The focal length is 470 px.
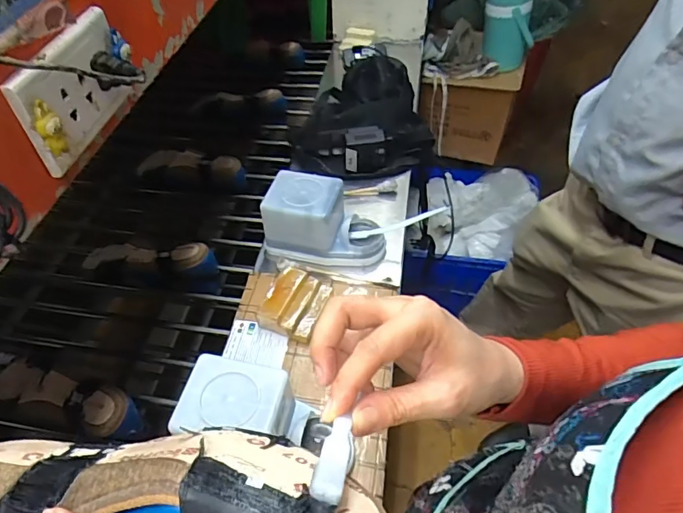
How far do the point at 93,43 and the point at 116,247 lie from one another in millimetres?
536

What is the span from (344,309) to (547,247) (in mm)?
711

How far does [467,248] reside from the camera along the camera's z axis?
153.6 cm

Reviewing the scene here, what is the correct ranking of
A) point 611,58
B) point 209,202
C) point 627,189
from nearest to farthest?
1. point 627,189
2. point 209,202
3. point 611,58

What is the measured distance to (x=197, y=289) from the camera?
0.80 meters

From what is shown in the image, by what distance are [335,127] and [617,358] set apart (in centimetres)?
70.0

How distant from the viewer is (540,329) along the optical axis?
43.07 inches

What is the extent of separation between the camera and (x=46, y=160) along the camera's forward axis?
311mm

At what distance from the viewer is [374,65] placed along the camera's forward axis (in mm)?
1135

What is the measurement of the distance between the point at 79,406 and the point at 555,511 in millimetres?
610

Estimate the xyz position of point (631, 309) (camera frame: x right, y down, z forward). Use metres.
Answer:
(0.405, 0.076, 0.704)

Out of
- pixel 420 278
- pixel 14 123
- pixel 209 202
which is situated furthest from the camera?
pixel 420 278

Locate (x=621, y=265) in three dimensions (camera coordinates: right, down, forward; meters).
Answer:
(0.389, 0.014, 0.700)

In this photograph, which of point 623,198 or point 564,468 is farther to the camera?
point 623,198

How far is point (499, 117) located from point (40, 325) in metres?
1.40

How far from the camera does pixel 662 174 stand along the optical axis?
558 mm

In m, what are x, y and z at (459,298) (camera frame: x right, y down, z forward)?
(0.372, 0.135, 1.550)

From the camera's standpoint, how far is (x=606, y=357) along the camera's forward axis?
1.100ft

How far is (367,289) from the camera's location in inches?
29.52

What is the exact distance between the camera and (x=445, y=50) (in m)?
1.42

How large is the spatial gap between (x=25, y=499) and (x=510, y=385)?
268 mm

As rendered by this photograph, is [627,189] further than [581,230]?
No

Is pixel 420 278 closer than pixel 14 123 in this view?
No
